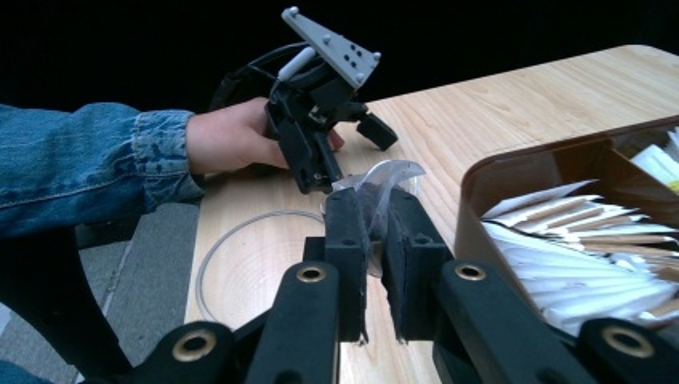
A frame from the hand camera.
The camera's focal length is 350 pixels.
the depth at the spot at (154, 141)?
(1) 18.4 inches
(2) 11.1 inches
=> 2
Relative to the camera, is the spot at (165, 181) nearer than the spot at (140, 231)?
(1) No
(2) Yes
=> 2
For the spot at (268, 272) and the spot at (574, 72), whose distance to the camera is larger?
(1) the spot at (268, 272)
(2) the spot at (574, 72)
=> 2
Can you tell how far the spot at (516, 277) is from the camera?
(1) 3.8 inches
(2) 6.8 inches
=> 2
What is the distance between the camera and the spot at (618, 272)?
(1) 6.9 inches
(2) 15.9 inches
(3) 10.5 inches
(4) 24.1 inches
=> 1
need distance the spot at (618, 272) to the spot at (268, 272)
(1) 4.2 inches
(2) 8.7 inches
=> 2
